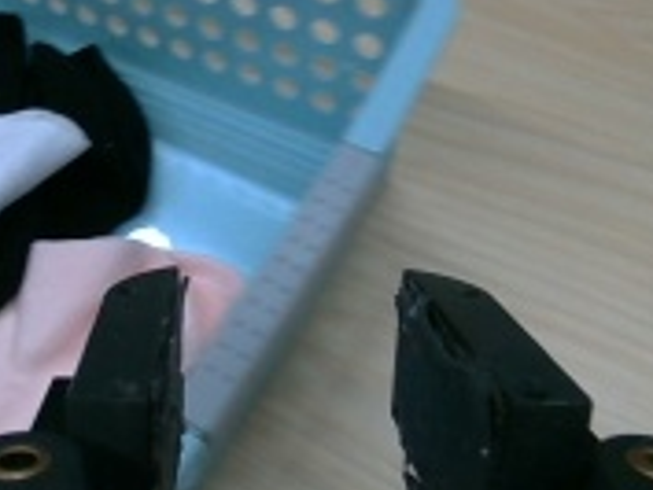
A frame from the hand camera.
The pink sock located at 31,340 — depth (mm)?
roughly 232 millimetres
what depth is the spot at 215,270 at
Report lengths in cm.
roughly 25.8 centimetres
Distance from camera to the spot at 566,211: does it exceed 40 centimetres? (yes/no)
no
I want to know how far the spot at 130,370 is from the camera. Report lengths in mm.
roughly 76 millimetres
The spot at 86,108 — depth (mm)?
roughly 275 millimetres
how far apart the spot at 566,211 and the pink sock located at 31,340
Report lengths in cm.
roughly 18.2 centimetres
